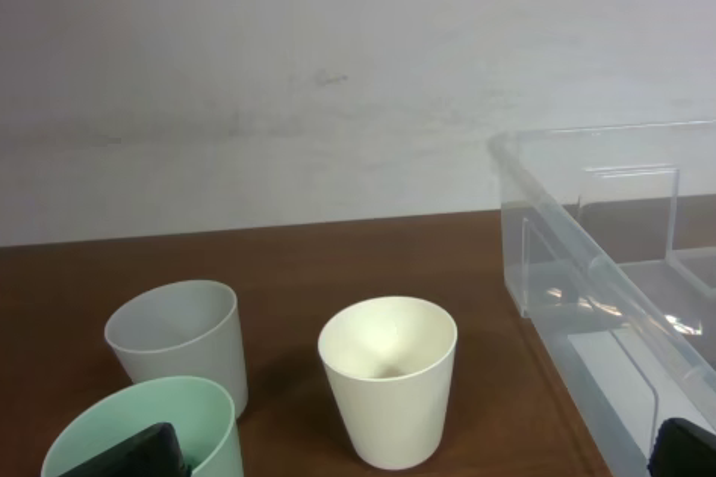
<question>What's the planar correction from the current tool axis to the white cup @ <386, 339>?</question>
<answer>Left 2.4 cm / down 10.4 cm.</answer>
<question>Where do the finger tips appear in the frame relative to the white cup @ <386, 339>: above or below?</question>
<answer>Below.</answer>
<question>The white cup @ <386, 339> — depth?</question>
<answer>31.5 cm.</answer>
